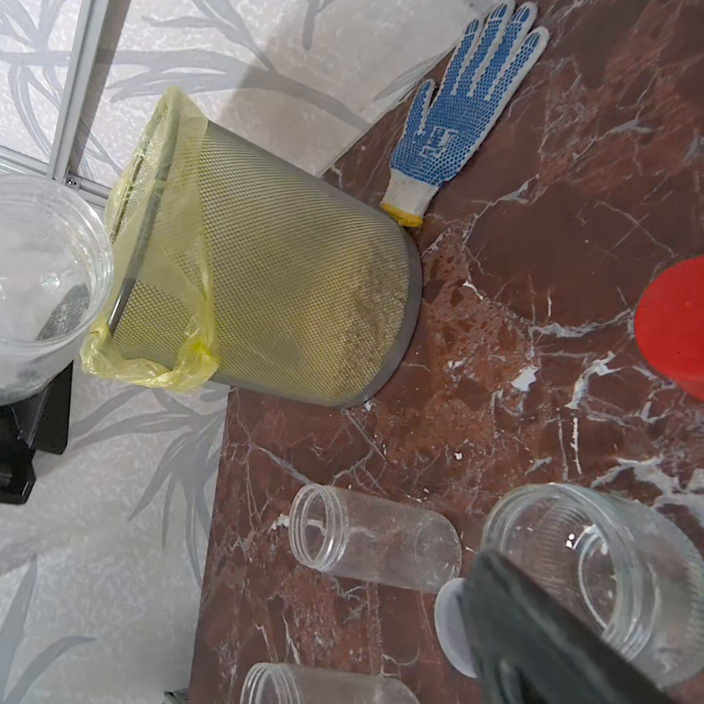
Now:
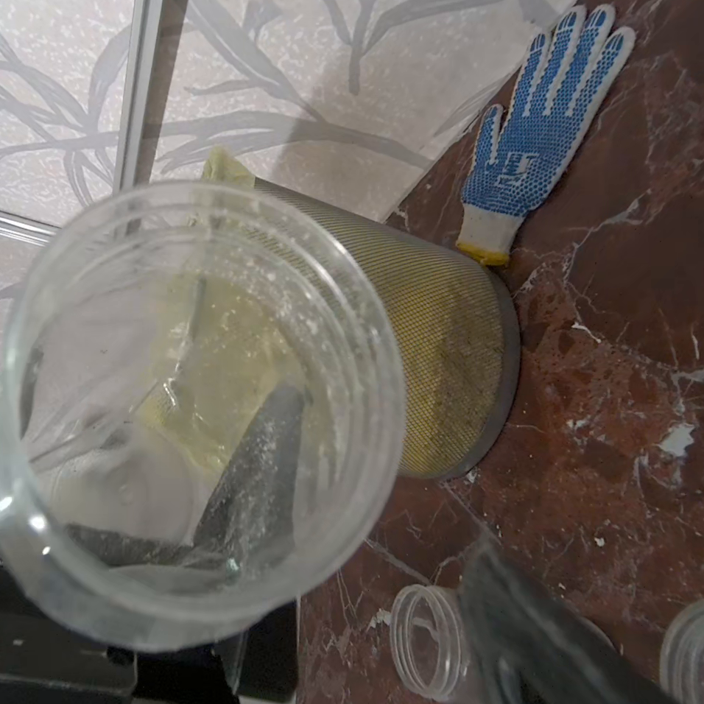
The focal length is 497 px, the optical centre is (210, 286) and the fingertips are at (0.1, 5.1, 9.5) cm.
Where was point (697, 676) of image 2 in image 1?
[506, 543]
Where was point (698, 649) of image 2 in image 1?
[509, 525]
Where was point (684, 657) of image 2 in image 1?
[499, 531]
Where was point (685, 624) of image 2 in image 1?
[503, 506]
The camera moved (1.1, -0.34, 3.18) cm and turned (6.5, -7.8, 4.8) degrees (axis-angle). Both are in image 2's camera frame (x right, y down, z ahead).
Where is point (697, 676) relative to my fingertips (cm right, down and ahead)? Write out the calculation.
In image 1: (506, 543)
Lens distortion: small
Without the rotation = (506, 543) rotated by (-6.5, 7.8, -4.8) degrees = (661, 618)
Shift in y = 618 - 676 = -58 px
Pixels from centre = 618 - 286 = 332 px
Depth = (focal length · move down - pixels from centre · move ahead) / shift = (497 · (-0.34) - 332 · 3.18) / (-58) = (-168.98 - 1055.76) / (-58) = -1224.74 / (-58) = 21.1 cm
Right of the camera ≈ 20.8 cm
Down from the camera ≈ 15.4 cm
Offset = (right, down, depth) - fingertips = (20.8, 15.4, 21.1) - (0.1, 5.1, 9.5) = (20.7, 10.3, 11.6) cm
Is that point where the fingertips would close? no
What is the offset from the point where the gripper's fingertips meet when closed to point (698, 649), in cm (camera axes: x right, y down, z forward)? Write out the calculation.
In image 1: (509, 525)
Lens distortion: small
Without the rotation = (509, 525) rotated by (-6.5, 7.8, -4.8) degrees = (661, 595)
Shift in y = 595 - 649 = -54 px
Pixels from centre = 595 - 286 = 309 px
Depth = (focal length · move down - pixels from centre · move ahead) / shift = (497 · (-0.34) - 309 · 3.18) / (-54) = (-168.98 - 982.62) / (-54) = -1151.6 / (-54) = 21.3 cm
Right of the camera ≈ 21.0 cm
Down from the camera ≈ 14.5 cm
Offset = (right, down, depth) - fingertips = (21.0, 14.5, 21.3) - (0.1, 5.1, 9.5) = (20.9, 9.4, 11.8) cm
Is that point where the fingertips would close? no
